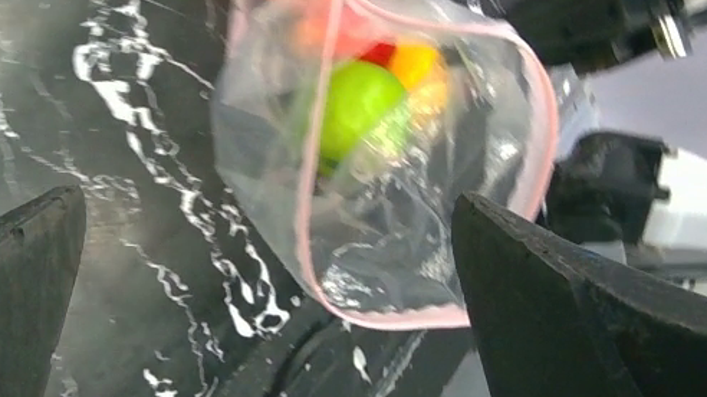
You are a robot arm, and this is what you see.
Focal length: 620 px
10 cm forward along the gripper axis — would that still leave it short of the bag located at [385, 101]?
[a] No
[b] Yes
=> [b]
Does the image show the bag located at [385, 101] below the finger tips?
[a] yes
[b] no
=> [b]
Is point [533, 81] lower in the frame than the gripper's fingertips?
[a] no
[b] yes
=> [a]
